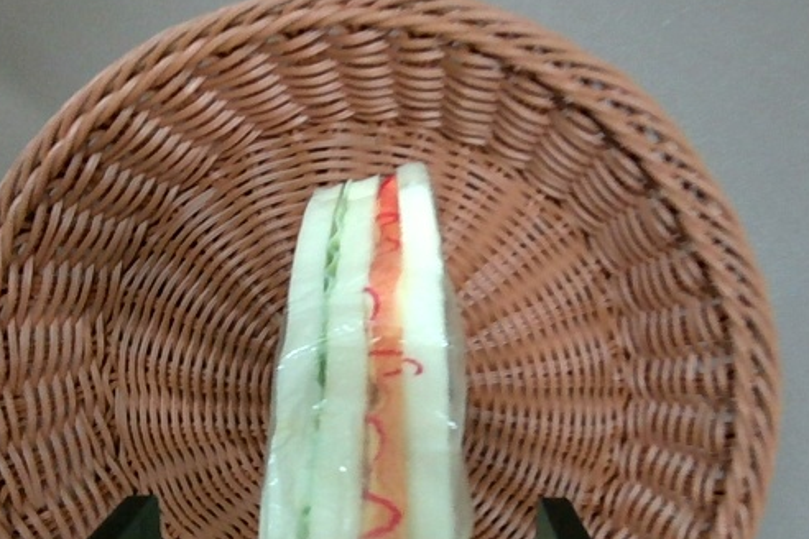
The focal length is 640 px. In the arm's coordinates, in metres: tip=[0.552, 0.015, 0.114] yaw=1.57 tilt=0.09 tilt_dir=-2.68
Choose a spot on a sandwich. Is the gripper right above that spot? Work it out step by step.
Sandwich: pixel (362, 411)
Going straight down, the gripper lands at: (353, 506)
Offset right in the image ≈ 0.001 m
Offset up in the image ≈ 0.022 m
Image right, in the arm's axes = (cos(yaw), sin(yaw)) = (cos(1.57), sin(1.57)) = (0.001, 1.000)
Image up, in the arm's axes = (-sin(yaw), cos(yaw)) = (-1.000, 0.001)
Move = offset right × image right + offset up × image up = 0.001 × (0.001, 1.000) + 0.022 × (-1.000, 0.001) = (-0.022, 0.001) m
Goal = tip + move = (0.552, 0.015) + (-0.022, 0.001) = (0.530, 0.016) m
Length of the move = √((-0.022)² + 0.001²) = 0.022 m
Lined up (within 0.02 m)? 0.022 ≥ 0.02, so no
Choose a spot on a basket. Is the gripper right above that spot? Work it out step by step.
Basket: pixel (117, 276)
Going straight down, the gripper lands at: (353, 506)
Offset right in the image ≈ -0.107 m
Offset up in the image ≈ 0.055 m
Image right, in the arm's axes = (cos(yaw), sin(yaw)) = (cos(1.57), sin(1.57)) = (0.001, 1.000)
Image up, in the arm's axes = (-sin(yaw), cos(yaw)) = (-1.000, 0.001)
Move = offset right × image right + offset up × image up = -0.107 × (0.001, 1.000) + 0.055 × (-1.000, 0.001) = (-0.055, -0.107) m
Goal = tip + move = (0.552, 0.015) + (-0.055, -0.107) = (0.497, -0.092) m
Length of the move = √((-0.055)² + (-0.107)²) = 0.120 m
Lined up (within 0.02 m)? 0.120 ≥ 0.02, so no
